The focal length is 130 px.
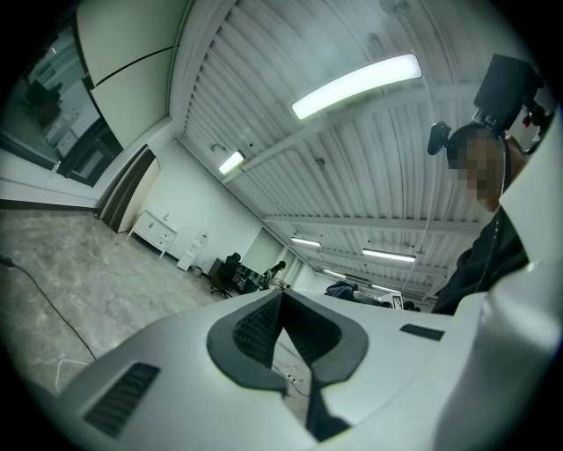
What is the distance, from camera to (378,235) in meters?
2.669

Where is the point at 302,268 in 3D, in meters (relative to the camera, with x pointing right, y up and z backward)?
(0.953, -1.978, -5.679)

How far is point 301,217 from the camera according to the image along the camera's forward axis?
3.794m

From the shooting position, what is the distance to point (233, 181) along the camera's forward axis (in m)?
4.105

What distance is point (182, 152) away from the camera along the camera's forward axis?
127.36 inches

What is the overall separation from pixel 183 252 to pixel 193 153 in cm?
296.5

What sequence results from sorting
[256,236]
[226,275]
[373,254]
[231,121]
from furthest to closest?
[256,236] → [226,275] → [373,254] → [231,121]

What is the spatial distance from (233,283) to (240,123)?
12.260 ft

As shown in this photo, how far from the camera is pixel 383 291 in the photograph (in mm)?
4616

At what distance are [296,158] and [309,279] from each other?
5.297 metres

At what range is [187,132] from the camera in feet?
9.393

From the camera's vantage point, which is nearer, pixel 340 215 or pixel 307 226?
pixel 340 215

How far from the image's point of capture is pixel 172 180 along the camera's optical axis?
3157 millimetres

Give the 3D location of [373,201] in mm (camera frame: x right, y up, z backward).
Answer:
(1613, 384, -2038)

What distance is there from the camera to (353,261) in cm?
450.3

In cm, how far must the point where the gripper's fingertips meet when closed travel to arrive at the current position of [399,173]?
218.7

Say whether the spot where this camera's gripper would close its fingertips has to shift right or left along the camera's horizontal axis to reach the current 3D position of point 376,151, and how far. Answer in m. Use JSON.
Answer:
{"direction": "right", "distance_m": 1.214}

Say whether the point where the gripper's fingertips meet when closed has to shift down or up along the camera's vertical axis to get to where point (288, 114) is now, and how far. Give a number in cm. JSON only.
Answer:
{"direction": "up", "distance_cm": 155.0}

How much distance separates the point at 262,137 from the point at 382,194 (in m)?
2.223

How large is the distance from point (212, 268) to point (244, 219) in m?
2.019

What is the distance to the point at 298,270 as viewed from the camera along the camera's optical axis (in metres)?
5.851

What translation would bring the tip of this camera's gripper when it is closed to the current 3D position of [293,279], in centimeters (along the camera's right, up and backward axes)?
(56.7, -247.1, -559.9)

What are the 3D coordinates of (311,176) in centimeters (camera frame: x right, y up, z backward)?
(57.5, 85.9, -234.9)

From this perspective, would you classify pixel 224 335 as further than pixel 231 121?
No

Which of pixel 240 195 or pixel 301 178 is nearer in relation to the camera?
pixel 301 178

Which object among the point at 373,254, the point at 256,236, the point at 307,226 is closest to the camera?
the point at 373,254

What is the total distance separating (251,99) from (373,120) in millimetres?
1672
